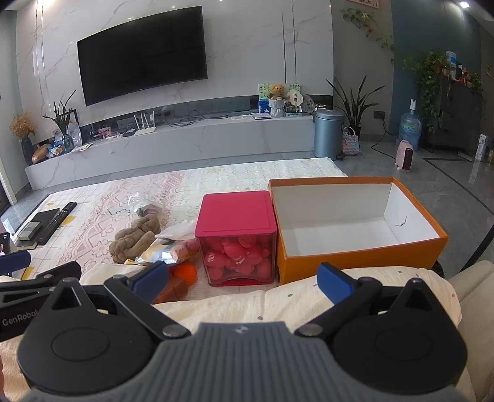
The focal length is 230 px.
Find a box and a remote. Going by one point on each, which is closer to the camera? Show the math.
Box: pixel (235, 228), depth: about 31.3 cm
Remote: pixel (62, 214), depth: about 57.7 cm
Compare the depths: 31.3 < 57.7
Answer: box
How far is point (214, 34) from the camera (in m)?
1.529
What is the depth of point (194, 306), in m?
0.252
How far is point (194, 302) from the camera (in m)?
0.259
